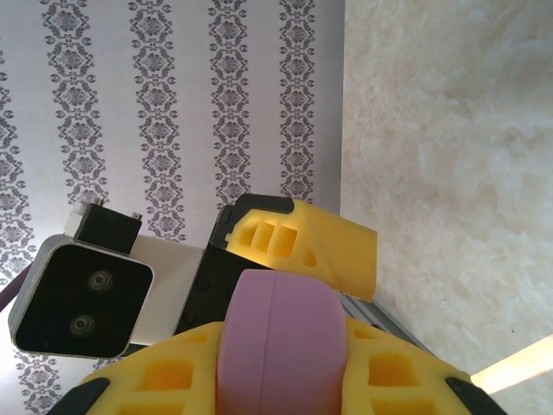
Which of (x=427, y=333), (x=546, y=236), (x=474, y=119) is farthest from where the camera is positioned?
(x=427, y=333)

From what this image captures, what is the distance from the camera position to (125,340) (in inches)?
5.58

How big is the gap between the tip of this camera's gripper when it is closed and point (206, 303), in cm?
7.7

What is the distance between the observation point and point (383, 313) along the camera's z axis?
531mm

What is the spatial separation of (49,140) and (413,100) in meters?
0.60

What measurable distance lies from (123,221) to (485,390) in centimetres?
14.0

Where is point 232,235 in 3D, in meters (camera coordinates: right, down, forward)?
(-0.018, 0.010, 0.135)

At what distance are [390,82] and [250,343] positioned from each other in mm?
485

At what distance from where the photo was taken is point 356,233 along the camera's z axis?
114mm

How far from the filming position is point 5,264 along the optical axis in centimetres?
62.2

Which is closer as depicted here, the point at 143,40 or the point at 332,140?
the point at 143,40

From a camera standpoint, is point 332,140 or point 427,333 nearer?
point 427,333

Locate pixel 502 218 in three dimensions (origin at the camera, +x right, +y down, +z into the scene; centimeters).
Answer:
(20.7, 0.7, 30.8)

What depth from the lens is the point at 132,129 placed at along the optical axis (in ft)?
2.04

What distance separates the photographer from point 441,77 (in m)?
0.37

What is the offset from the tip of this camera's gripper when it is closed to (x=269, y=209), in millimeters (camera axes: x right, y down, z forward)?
(-3, -36, 30)

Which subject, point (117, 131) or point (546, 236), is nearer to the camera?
point (546, 236)

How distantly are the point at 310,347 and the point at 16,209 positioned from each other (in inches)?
28.35

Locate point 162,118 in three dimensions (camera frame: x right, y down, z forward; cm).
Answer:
(-21.2, -17.4, 63.2)

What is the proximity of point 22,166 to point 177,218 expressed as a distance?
282 mm

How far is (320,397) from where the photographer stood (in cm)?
6.5

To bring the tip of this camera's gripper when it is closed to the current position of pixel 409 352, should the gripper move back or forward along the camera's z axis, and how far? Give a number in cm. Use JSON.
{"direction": "back", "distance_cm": 2.1}

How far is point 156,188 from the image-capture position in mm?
655

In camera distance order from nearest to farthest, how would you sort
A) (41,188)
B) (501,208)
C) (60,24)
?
(501,208), (60,24), (41,188)

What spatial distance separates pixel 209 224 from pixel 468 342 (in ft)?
1.61

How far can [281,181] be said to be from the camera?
0.71 metres

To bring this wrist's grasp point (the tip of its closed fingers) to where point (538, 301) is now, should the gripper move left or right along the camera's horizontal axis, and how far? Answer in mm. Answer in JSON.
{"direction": "right", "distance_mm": 217}
